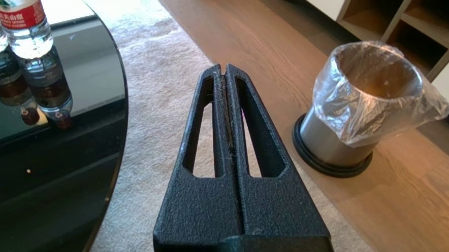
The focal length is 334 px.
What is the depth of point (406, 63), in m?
0.79
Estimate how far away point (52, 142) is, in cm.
41.3
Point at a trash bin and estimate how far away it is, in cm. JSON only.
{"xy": [364, 109], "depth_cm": 68.9}
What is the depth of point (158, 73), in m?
1.14
